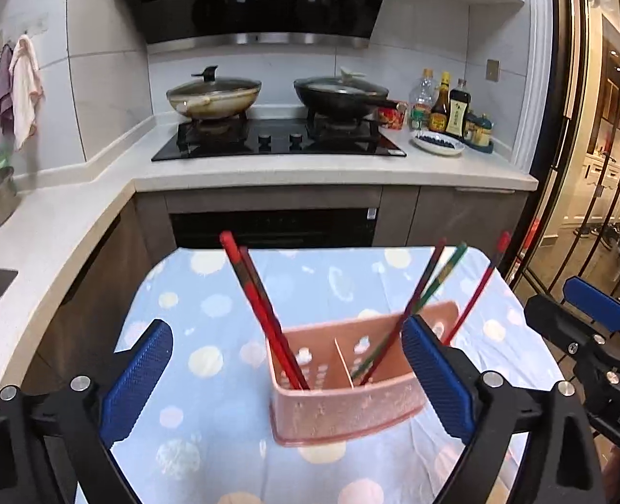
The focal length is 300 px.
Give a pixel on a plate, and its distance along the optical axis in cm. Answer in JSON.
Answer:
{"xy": [438, 142], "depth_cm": 91.6}

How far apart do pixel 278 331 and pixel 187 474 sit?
0.201 metres

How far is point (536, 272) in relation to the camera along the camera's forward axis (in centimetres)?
95.2

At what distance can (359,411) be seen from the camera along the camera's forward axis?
0.234 meters

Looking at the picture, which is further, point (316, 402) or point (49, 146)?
point (49, 146)

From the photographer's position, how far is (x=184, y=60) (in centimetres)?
94.1

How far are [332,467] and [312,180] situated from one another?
626 mm

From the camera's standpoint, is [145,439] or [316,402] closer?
[316,402]

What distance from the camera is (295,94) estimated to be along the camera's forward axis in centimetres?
111.1

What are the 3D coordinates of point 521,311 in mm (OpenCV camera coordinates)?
(398, 116, 447)

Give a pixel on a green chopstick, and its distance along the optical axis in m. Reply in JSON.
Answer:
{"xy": [448, 268], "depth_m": 0.235}

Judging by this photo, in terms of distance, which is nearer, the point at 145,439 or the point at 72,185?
the point at 145,439

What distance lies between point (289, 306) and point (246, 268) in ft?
0.823

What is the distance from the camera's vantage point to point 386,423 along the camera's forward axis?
292 millimetres

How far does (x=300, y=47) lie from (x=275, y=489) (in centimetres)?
130.1

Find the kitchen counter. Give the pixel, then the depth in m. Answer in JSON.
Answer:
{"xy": [57, 229], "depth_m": 0.454}

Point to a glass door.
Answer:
(597, 160)

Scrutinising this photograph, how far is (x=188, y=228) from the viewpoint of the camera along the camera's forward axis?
0.783m

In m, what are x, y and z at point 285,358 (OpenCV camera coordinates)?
(-0.019, 0.087, 0.234)

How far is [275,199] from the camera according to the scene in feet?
2.504

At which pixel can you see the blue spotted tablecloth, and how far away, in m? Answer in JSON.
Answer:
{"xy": [206, 306], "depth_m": 0.424}

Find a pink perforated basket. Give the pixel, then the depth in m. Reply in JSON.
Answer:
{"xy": [344, 391], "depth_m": 0.197}

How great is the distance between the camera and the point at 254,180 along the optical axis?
709mm
